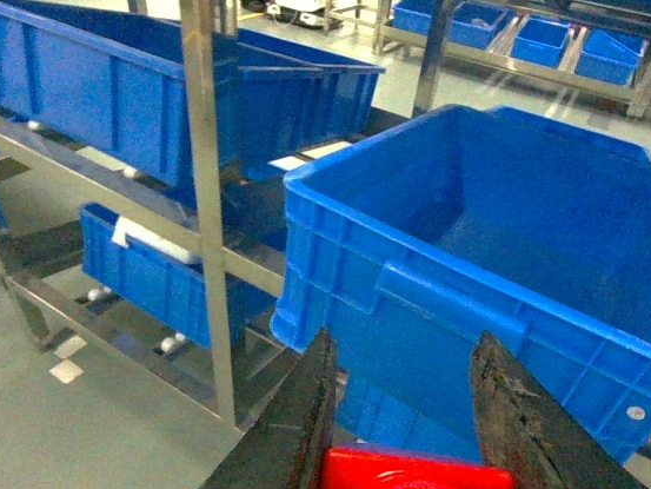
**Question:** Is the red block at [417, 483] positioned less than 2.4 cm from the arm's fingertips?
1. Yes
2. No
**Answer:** 2.

